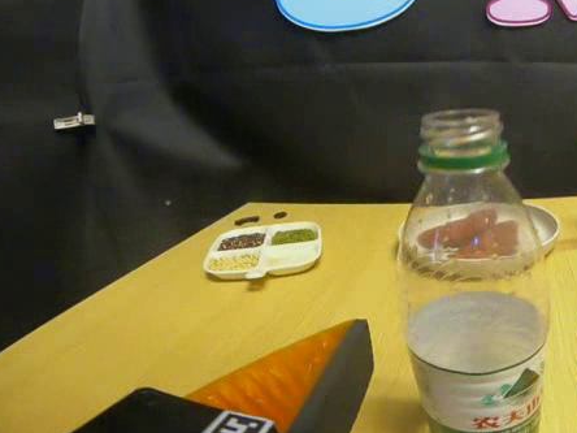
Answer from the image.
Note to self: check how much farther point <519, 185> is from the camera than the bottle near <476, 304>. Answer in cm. 48.7 centimetres
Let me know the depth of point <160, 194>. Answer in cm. 86.6 centimetres
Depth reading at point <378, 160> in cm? 68.2 centimetres
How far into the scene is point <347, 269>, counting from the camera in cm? 43.6 centimetres
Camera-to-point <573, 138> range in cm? 55.7 centimetres
